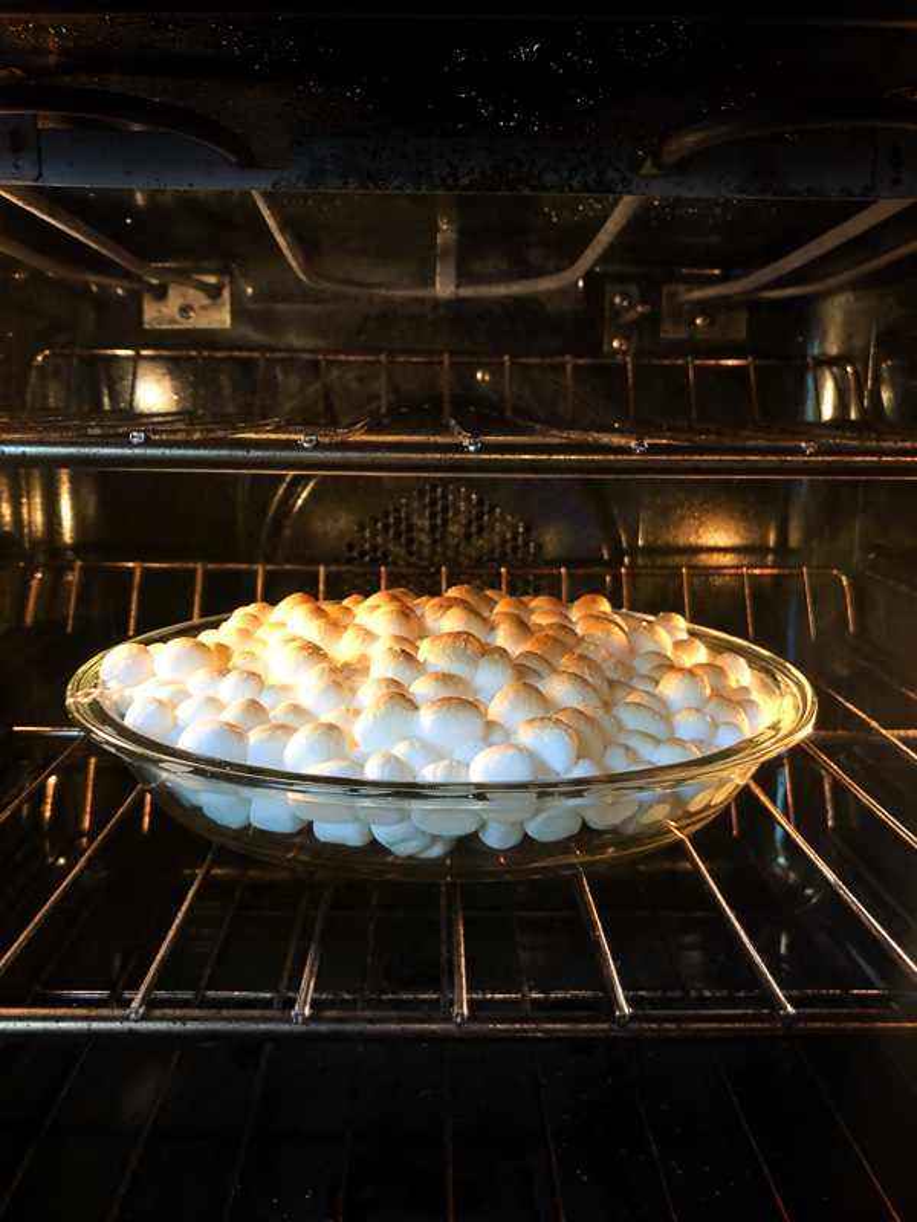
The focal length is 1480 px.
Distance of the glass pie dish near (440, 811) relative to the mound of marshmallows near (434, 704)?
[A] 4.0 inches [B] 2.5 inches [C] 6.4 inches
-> [B] 2.5 inches
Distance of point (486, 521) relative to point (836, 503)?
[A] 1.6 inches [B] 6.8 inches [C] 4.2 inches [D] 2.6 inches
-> [B] 6.8 inches
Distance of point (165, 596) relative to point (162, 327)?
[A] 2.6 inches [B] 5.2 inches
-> [B] 5.2 inches
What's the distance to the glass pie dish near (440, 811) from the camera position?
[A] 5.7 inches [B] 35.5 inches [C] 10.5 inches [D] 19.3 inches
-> [D] 19.3 inches
